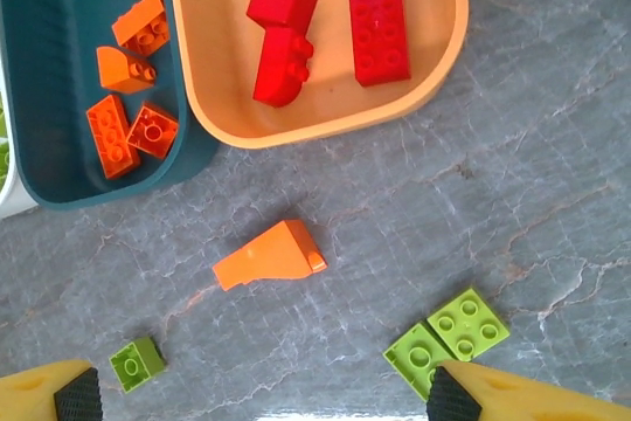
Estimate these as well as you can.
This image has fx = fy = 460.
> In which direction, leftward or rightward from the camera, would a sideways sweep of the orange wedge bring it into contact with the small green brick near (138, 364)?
leftward
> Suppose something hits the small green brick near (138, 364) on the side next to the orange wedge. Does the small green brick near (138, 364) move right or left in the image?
left
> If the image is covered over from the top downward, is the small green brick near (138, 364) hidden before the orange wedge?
no
